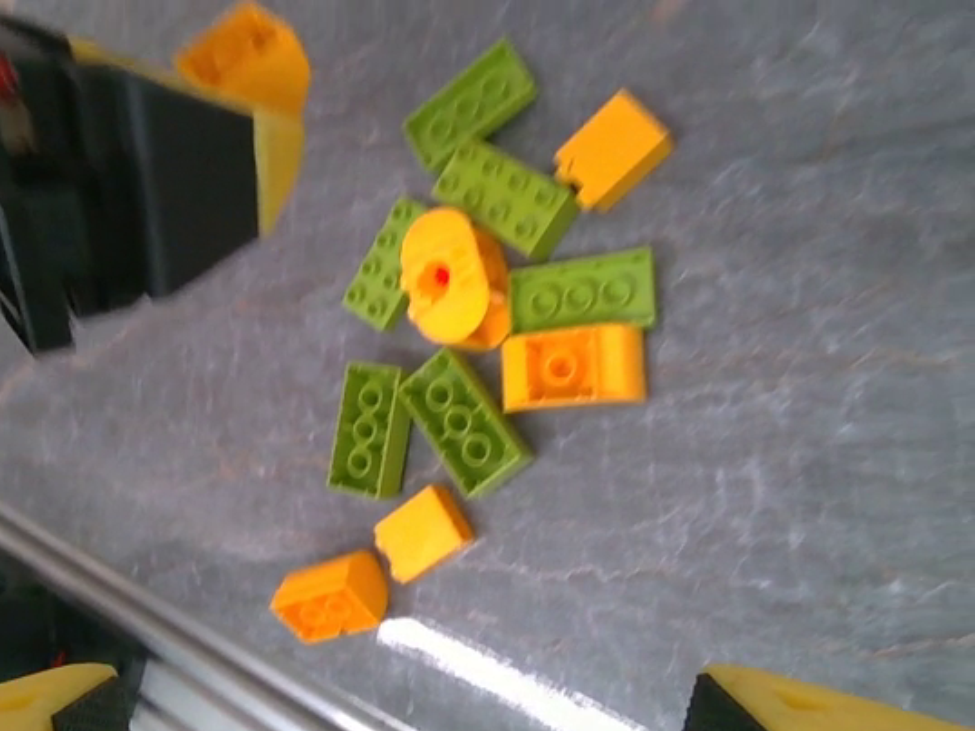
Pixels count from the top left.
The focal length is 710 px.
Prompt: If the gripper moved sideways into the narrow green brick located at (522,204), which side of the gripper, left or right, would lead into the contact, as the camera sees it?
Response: right

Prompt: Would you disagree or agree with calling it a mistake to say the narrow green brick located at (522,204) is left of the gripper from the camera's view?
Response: agree

